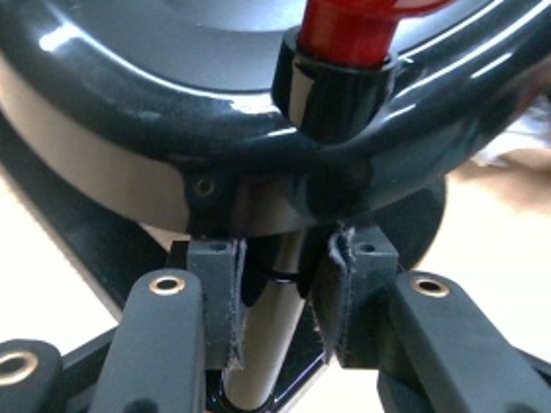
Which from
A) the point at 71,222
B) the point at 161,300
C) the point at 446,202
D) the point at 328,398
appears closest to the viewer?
the point at 161,300

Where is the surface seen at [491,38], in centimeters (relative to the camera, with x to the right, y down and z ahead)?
(3.4, -2.7, 7.1)

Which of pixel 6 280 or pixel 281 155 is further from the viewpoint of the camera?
pixel 6 280

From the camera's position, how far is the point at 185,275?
73mm

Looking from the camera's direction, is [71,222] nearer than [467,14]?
No

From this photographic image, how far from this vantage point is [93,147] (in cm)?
7.1

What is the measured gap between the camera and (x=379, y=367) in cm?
8.0

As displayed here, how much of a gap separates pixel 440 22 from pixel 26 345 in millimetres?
81

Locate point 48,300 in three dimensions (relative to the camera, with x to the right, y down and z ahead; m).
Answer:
(-0.085, 0.035, 0.151)

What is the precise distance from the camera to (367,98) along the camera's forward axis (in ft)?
0.204

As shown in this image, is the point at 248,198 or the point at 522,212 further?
the point at 522,212

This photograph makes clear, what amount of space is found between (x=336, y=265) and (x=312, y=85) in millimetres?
35

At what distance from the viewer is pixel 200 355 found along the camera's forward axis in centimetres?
6.2

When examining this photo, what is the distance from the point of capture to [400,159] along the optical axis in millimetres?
71

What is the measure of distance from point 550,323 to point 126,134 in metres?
0.192

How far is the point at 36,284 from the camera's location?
154mm

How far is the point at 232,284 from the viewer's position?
0.078 meters

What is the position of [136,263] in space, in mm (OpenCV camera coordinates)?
(-55, 23, 164)

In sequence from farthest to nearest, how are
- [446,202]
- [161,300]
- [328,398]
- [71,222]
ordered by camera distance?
[446,202], [71,222], [328,398], [161,300]

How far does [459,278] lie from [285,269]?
0.445ft

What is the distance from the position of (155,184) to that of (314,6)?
0.038 m

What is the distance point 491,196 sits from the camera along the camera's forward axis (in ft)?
0.807

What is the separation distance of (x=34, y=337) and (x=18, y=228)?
0.055 m
